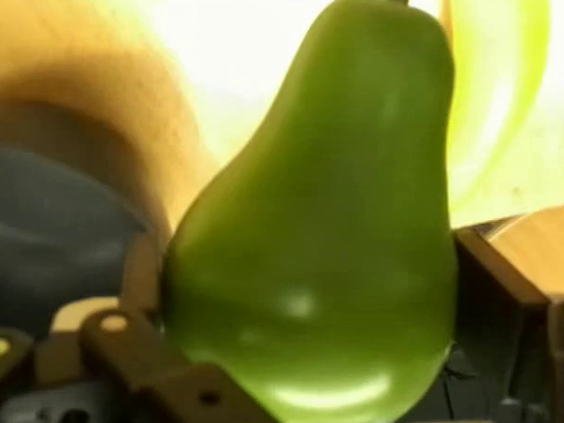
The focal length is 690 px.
Operator: Find a green pear and give the pixel. Answer None if you can't see it.
Robot: (325, 223)
Operator: Please determine how far apart the spot at (480, 301) and the spot at (119, 38) are.
Robot: Close to 8.8 inches.
Operator: Give me the range from the camera to the yellow banana. Answer None if you can't see it.
Robot: Looks like 11.4 inches.
